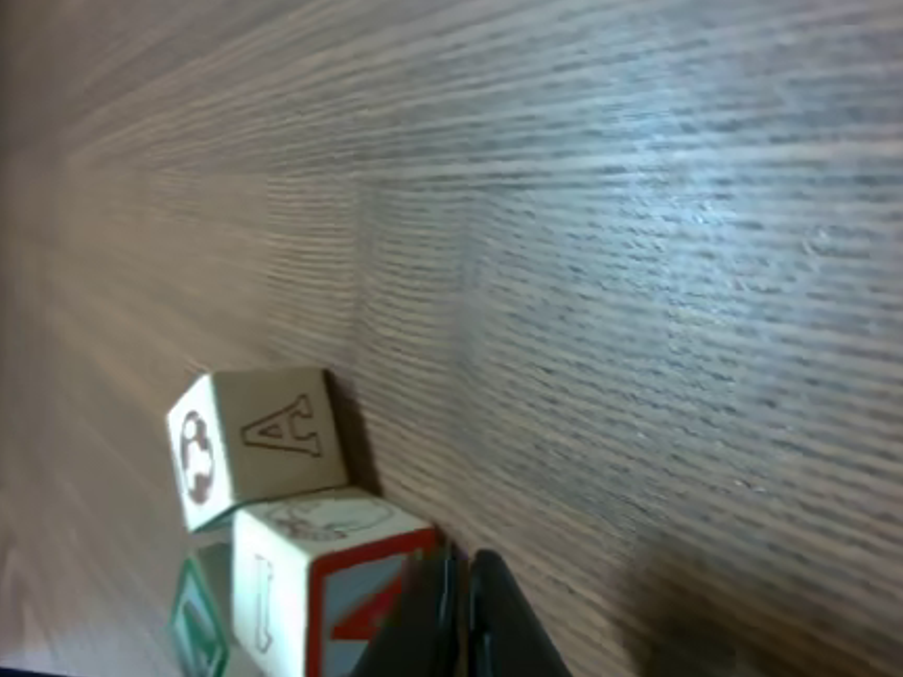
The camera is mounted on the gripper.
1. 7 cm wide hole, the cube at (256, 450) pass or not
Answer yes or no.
yes
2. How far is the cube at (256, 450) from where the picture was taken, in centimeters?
14.7 cm
